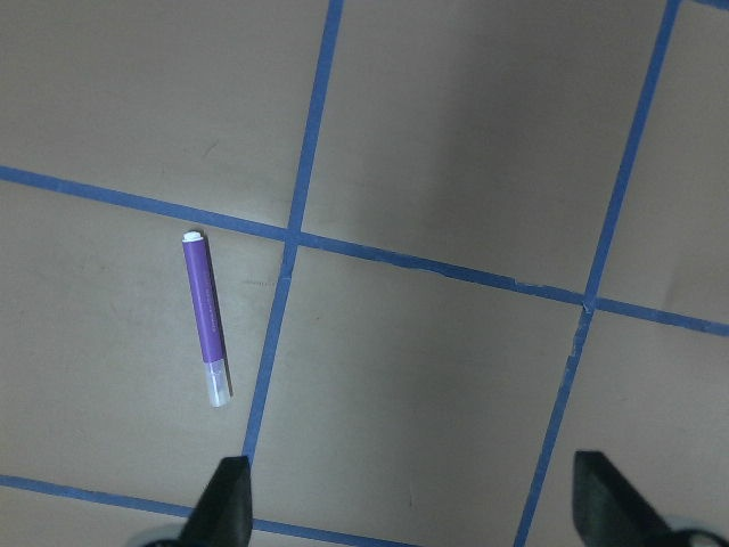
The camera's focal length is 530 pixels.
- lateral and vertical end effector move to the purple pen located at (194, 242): Left: 0.14 m, up: 0.06 m.
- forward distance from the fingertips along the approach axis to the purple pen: 0.23 m.
